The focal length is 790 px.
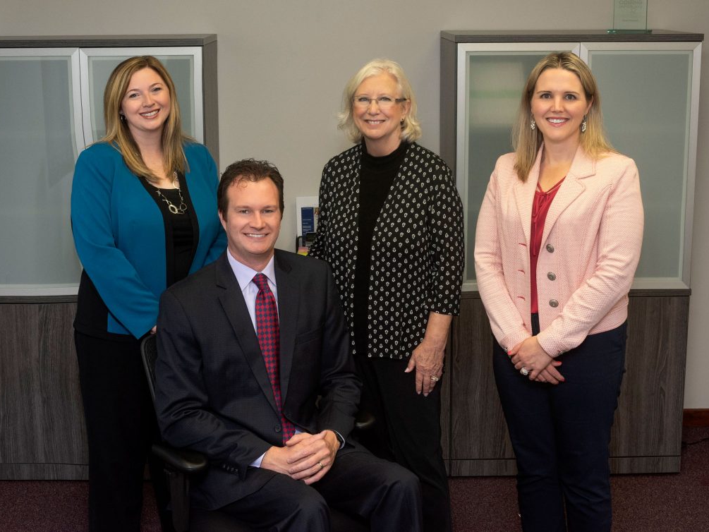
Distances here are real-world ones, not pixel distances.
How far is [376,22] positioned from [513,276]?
1.75m

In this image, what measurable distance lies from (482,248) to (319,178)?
1427mm

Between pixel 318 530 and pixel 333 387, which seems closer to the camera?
pixel 318 530

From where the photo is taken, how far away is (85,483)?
11.7ft

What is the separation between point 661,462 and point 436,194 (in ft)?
6.54

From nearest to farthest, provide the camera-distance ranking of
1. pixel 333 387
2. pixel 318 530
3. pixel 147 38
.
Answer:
1. pixel 318 530
2. pixel 333 387
3. pixel 147 38

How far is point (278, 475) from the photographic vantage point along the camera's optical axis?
82.0 inches

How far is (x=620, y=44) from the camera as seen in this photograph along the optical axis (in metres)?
3.29

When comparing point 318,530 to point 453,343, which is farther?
point 453,343

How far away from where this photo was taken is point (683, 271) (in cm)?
347

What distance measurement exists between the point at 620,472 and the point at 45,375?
2.63 m

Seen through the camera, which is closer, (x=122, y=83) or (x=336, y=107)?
(x=122, y=83)

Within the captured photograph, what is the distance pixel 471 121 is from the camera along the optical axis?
3367 mm

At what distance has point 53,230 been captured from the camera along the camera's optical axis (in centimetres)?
344

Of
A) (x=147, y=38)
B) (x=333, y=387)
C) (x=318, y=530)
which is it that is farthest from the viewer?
(x=147, y=38)

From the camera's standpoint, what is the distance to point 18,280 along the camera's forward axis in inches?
137

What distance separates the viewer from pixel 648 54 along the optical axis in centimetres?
333

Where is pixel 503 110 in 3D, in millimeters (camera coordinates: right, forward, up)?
(637, 3373, 666)

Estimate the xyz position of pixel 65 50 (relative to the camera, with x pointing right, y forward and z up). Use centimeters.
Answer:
(-118, 323, 88)

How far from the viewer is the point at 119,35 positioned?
137 inches

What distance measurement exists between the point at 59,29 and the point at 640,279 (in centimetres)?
286

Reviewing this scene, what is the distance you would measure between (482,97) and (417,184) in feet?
3.48

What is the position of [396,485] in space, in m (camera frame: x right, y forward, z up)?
(0.11, 2.06, -0.57)
